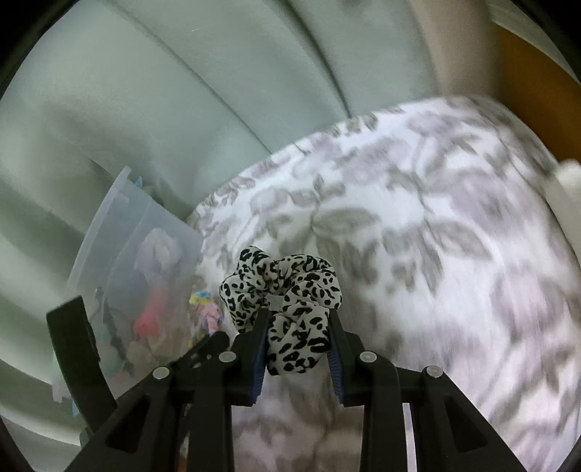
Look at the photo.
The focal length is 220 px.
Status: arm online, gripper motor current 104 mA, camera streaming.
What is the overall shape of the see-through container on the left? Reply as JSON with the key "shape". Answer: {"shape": "box"}
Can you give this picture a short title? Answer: Robot gripper above floral fabric
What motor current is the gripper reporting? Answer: The gripper motor current is 104 mA.
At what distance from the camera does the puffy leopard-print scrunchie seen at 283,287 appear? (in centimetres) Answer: about 13.3cm
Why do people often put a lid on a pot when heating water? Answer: A lid traps heat and steam, so the water boils sooner and uses less energy.
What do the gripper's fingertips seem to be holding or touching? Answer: They seem to be touching a black-and-white animal-print fabric scrunchie.
